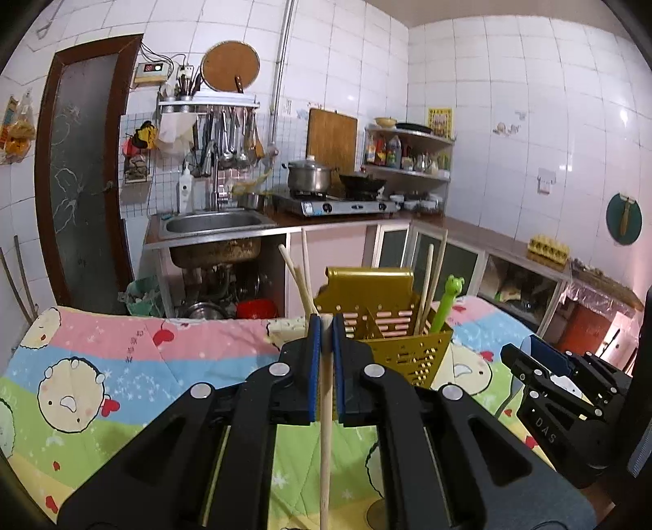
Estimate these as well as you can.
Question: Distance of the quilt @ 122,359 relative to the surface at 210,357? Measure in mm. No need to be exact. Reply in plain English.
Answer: Estimated: 151 mm.

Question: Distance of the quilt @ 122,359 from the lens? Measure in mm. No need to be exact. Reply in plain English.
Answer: Around 267 mm.

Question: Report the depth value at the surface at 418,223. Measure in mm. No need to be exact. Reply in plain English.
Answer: Depth: 1569 mm.

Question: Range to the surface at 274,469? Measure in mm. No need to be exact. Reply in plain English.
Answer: Maybe 186 mm.

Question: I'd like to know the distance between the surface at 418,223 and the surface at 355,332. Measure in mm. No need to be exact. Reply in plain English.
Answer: Around 1427 mm, point to point.

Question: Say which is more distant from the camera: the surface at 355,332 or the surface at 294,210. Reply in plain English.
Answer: Probably the surface at 294,210.

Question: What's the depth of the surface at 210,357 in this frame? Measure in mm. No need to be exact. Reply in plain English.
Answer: Approximately 319 mm.

